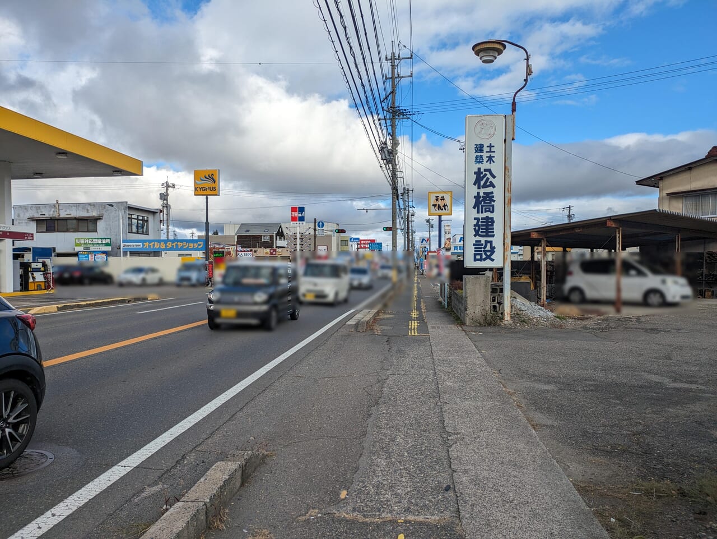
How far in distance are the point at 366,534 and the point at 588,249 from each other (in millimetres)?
2365

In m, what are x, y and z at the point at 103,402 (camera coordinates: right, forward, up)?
(-3.33, 6.49, -1.74)

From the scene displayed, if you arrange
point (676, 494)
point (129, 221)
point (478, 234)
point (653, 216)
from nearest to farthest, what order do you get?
point (653, 216)
point (676, 494)
point (129, 221)
point (478, 234)

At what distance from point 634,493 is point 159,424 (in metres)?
4.77

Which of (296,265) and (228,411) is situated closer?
(296,265)

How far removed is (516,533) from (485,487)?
68 centimetres

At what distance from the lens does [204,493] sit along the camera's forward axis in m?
3.62

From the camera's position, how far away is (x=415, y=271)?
217 inches

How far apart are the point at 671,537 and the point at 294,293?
3118 mm

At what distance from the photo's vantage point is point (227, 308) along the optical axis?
150 inches

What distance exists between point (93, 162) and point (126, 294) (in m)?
23.7

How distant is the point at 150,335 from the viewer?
1217 cm

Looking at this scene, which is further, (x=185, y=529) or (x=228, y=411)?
(x=228, y=411)

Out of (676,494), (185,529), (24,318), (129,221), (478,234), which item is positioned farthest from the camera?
(478,234)

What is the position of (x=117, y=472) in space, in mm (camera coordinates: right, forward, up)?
(-2114, 4367, -1781)

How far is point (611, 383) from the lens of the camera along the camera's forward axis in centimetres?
770

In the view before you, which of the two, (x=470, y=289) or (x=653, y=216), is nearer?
(x=653, y=216)

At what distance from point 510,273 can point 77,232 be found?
1121 centimetres

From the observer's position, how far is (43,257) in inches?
1134

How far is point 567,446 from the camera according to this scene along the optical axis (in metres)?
5.08

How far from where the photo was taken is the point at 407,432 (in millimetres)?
5348

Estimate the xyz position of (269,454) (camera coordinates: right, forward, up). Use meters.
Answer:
(-0.85, 4.76, -1.77)

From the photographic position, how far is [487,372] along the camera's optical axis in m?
8.26
